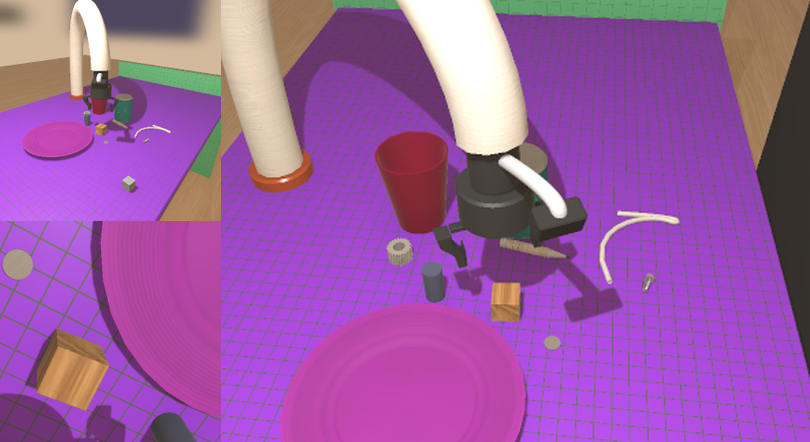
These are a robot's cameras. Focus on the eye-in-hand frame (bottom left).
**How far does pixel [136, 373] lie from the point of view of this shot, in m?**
0.243 m.

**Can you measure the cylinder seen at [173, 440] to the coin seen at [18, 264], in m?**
0.147 m.

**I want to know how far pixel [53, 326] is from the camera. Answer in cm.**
22.1 cm.

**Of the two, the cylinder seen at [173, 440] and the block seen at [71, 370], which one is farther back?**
The cylinder.

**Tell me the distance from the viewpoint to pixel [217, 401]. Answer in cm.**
24.4 cm.

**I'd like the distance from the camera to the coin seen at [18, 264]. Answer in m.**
0.202 m.

